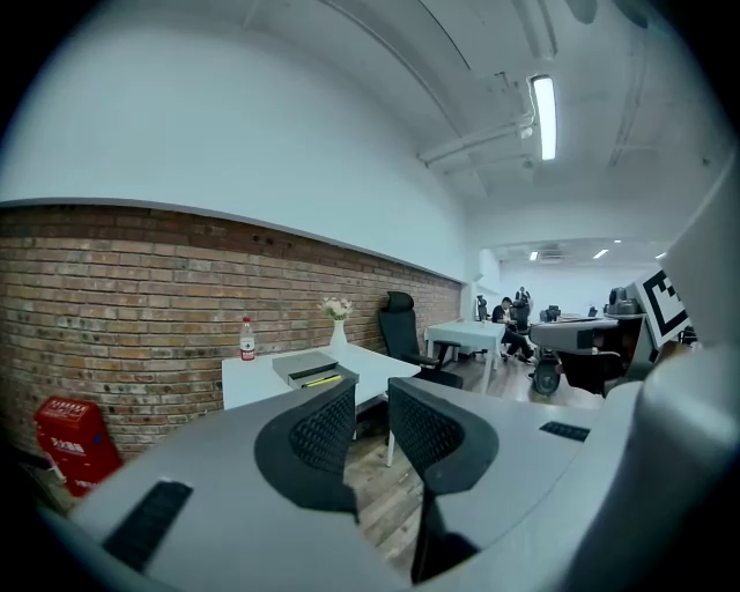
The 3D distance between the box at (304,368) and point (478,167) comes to three hundred three centimetres.
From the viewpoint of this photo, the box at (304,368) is sixty-three centimetres away.
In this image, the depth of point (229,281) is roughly seventy centimetres.
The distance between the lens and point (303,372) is sixty-one centimetres.
